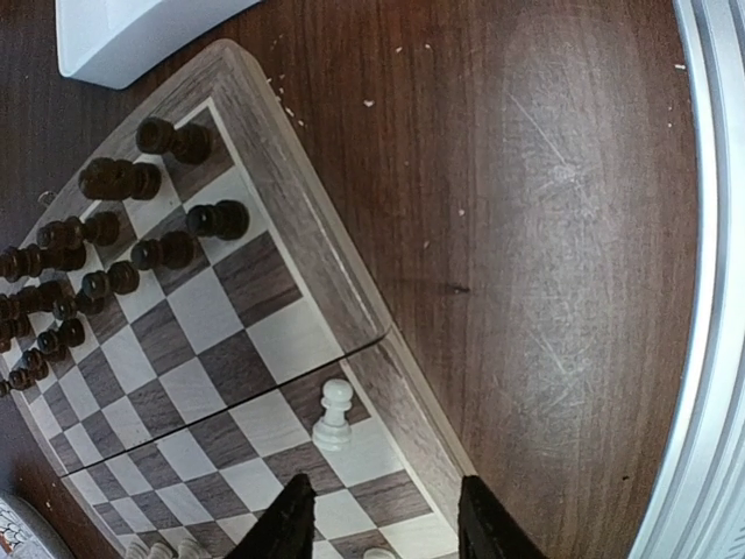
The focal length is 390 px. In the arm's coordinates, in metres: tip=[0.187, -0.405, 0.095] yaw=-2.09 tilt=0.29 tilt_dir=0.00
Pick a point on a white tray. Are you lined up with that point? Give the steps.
White tray: at (112, 41)
Where the gripper would land: (410, 398)
Gap right in the image ≈ -0.131 m
Gap up in the image ≈ 0.157 m
Image right, in the arm's axes = (cos(yaw), sin(yaw)) = (cos(-2.09), sin(-2.09)) = (-0.496, -0.868)
Image up, in the arm's axes = (-sin(yaw), cos(yaw)) = (0.868, -0.496)
Move = gap right * image right + gap up * image up = -0.131 * (-0.496, -0.868) + 0.157 * (0.868, -0.496) = (0.201, 0.036) m
Target = tip + move = (0.187, -0.405) + (0.201, 0.036) = (0.388, -0.369) m
Length of the move = sqrt(0.201^2 + 0.036^2) = 0.204 m
Lined up (within 0.02 m)? 0.204 >= 0.02, so no
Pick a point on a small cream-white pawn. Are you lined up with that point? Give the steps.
Small cream-white pawn: at (332, 431)
Where the gripper would land: (410, 398)
Gap right in the image ≈ -0.031 m
Gap up in the image ≈ -0.016 m
Image right, in the arm's axes = (cos(yaw), sin(yaw)) = (cos(-2.09), sin(-2.09)) = (-0.496, -0.868)
Image up, in the arm's axes = (-sin(yaw), cos(yaw)) = (0.868, -0.496)
Move = gap right * image right + gap up * image up = -0.031 * (-0.496, -0.868) + (-0.016) * (0.868, -0.496) = (0.001, 0.035) m
Target = tip + move = (0.187, -0.405) + (0.001, 0.035) = (0.188, -0.370) m
Length of the move = sqrt(0.001^2 + 0.035^2) = 0.035 m
Lined up (within 0.02 m)? 0.035 >= 0.02, so no
